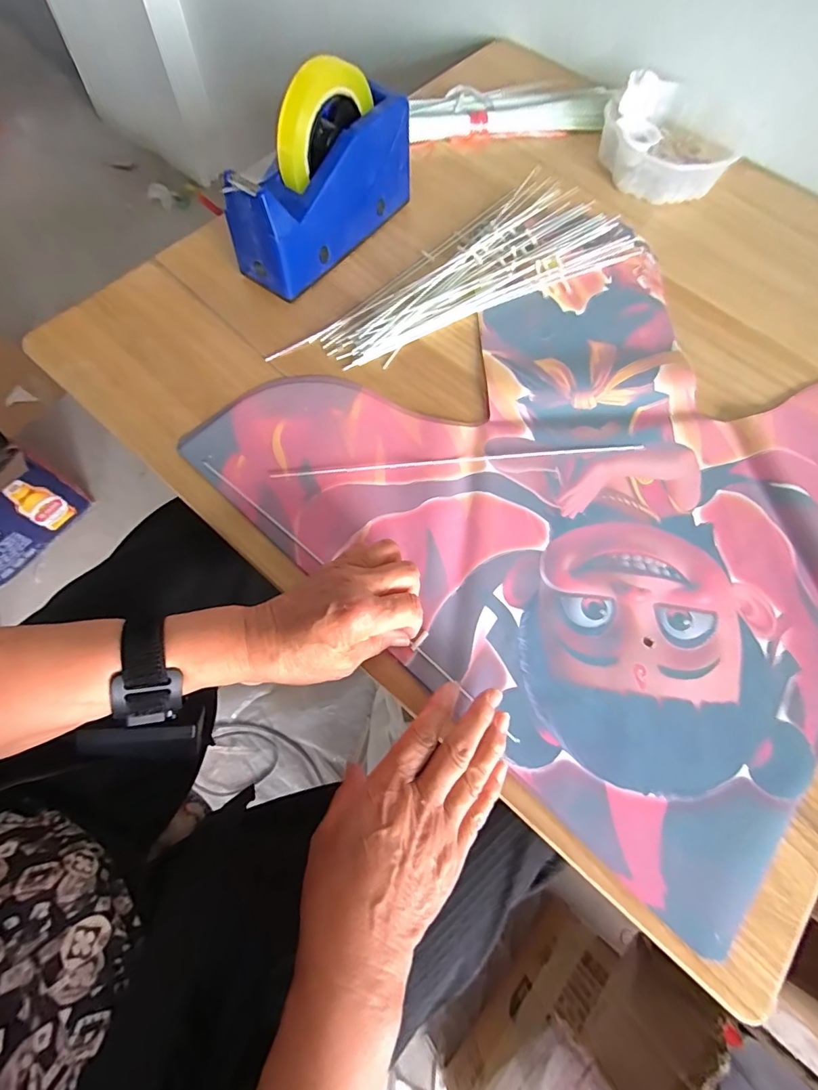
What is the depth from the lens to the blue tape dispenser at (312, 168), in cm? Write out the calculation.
Edge pixels: (385, 89), (251, 280)
Actual size across the line of sight ≈ 22.0 cm
Size in pixels = √((385 - 251)² + (280 - 89)²) = 233 px
Focal length ≈ 460 px
Distance = focal length × actual size / size in pixels = 460 × 22.0 / 233 = 43.4 cm
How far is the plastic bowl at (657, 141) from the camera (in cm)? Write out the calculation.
Edge pixels: (614, 94), (701, 197)
Actual size across the line of sight ≈ 15.7 cm
Size in pixels = √((701 - 614)² + (197 - 94)²) = 135 px
Distance = focal length × actual size / size in pixels = 460 × 15.7 / 135 = 53.5 cm
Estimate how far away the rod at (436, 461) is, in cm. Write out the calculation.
Edge pixels: (269, 476), (644, 445)
Actual size across the line of sight ≈ 32.8 cm
Size in pixels = √((644 - 269)² + (476 - 445)²) = 376 px
Distance = focal length × actual size / size in pixels = 460 × 32.8 / 376 = 40.1 cm
